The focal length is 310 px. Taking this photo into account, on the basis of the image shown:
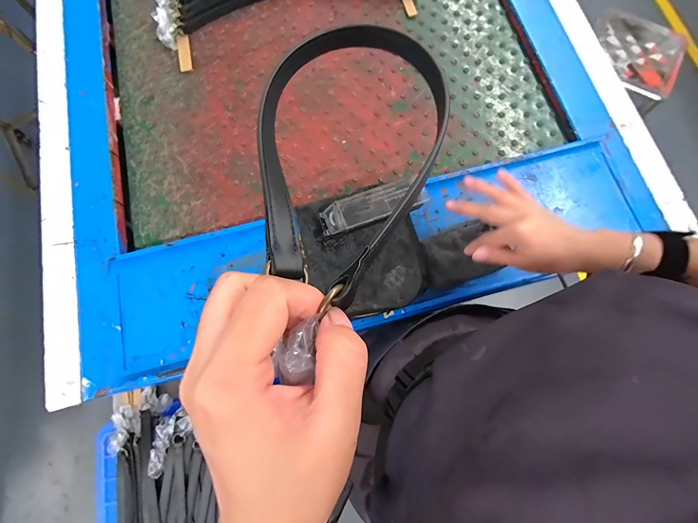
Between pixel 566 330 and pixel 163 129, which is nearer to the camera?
pixel 566 330

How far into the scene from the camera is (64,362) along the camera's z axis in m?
0.459

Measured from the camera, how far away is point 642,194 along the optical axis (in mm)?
506

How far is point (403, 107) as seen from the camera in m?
0.574

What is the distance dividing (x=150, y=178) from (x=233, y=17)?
388 mm

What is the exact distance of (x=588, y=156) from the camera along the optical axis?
1.719 feet

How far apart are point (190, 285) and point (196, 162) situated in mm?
225

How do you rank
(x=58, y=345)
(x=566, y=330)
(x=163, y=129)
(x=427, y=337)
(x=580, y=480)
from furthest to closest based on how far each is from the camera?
1. (x=163, y=129)
2. (x=58, y=345)
3. (x=427, y=337)
4. (x=566, y=330)
5. (x=580, y=480)

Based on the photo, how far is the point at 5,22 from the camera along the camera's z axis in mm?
932

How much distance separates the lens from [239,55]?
612 mm

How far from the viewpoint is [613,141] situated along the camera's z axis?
52.8 cm

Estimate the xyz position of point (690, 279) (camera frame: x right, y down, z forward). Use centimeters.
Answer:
(32.1, 1.7, 28.6)

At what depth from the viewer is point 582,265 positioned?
0.317 m

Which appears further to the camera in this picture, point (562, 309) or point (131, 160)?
point (131, 160)

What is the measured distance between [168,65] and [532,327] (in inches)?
30.17

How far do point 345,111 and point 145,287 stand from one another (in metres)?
0.459

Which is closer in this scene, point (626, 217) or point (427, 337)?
point (427, 337)

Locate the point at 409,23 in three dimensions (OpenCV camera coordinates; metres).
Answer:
(0.123, -0.486, 0.622)

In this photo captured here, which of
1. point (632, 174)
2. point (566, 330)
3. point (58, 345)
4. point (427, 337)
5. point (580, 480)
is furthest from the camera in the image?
point (632, 174)

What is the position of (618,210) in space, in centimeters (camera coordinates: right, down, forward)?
(44.3, -8.4, 50.1)

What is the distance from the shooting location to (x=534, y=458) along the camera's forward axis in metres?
0.163

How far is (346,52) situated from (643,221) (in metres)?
0.600

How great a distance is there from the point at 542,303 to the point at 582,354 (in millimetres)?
56
